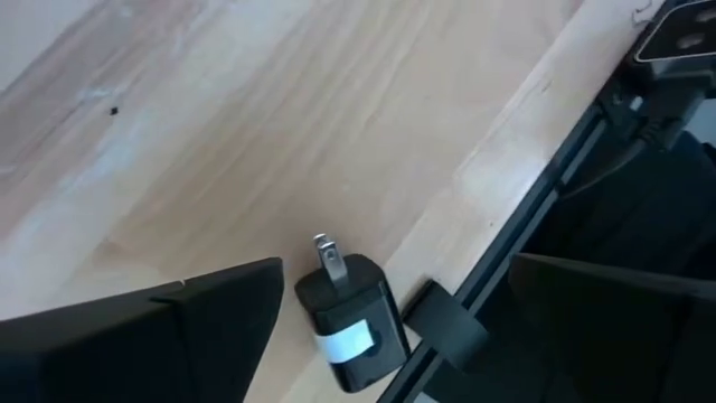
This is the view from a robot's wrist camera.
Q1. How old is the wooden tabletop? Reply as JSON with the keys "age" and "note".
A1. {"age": null, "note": "The photo doesn't show how old the tabletop is."}

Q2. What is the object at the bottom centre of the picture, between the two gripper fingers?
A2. It is a black plug-in power adapter.

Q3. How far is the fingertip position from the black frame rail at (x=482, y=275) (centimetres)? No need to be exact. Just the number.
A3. 12

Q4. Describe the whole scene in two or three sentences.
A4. A black power adapter with metal prongs and a pale label lies on a light wooden surface, between two dark gripper fingers. A black rail runs diagonally along the edge of the wood, with a small black piece attached near the adapter. Beyond the rail it is mostly dark, with a cable and a black device at the upper right.

